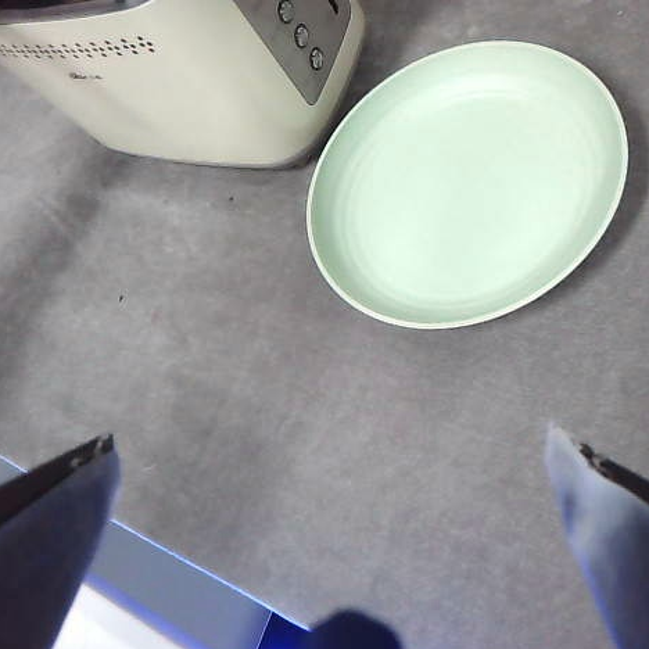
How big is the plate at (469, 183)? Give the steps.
Real size ≈ 19.8 cm
Edge pixels: (331, 286), (602, 83)
Size in pixels = √((602 − 331)² + (286 − 83)²) = 339 px
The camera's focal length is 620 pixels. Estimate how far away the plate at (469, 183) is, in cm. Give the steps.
Distance from the camera = focal length × real size / size in pixels = 620 × 19.8 / 339 = 36.2 cm
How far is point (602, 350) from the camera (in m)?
0.34
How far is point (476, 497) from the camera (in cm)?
34.0
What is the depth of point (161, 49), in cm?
35.8
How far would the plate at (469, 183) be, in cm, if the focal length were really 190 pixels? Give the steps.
Distance from the camera = focal length × real size / size in pixels = 190 × 19.8 / 339 = 11.1 cm
